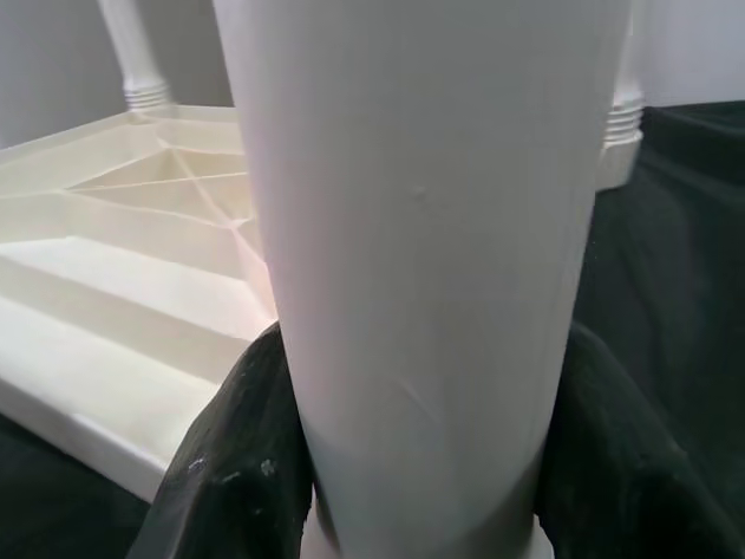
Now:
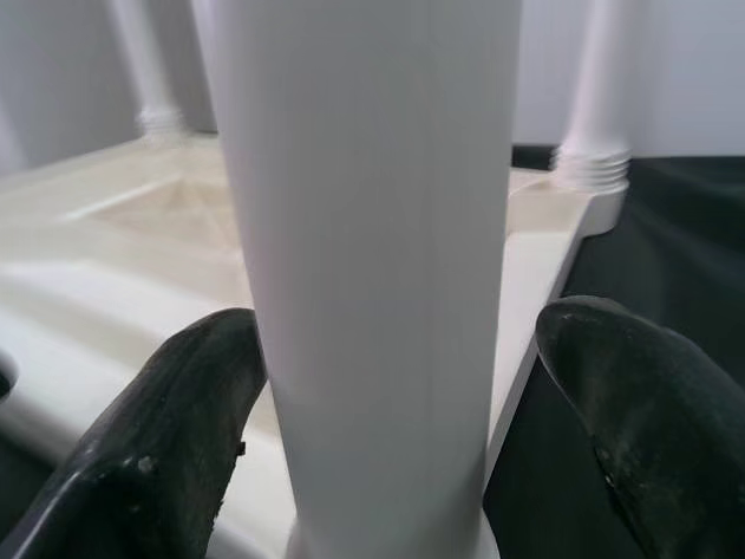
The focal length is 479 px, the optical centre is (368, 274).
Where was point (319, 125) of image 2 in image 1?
out of view
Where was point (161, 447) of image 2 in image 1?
on the gripper
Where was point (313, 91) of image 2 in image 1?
out of view
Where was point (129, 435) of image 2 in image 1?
on the gripper
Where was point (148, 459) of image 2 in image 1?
on the gripper
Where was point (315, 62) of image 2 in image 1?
out of view
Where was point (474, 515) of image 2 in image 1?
on the gripper
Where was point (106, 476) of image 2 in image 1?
on the gripper
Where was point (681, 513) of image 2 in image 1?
on the gripper
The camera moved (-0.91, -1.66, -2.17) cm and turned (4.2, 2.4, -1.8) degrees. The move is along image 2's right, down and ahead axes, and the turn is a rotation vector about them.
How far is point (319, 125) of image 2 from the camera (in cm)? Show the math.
In image 1: out of view, so can't triangulate
Estimated depth ≈ 5.6 cm
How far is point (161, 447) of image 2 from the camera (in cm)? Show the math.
In image 1: it moves with the camera, so can't triangulate
Estimated depth ≈ 5.9 cm
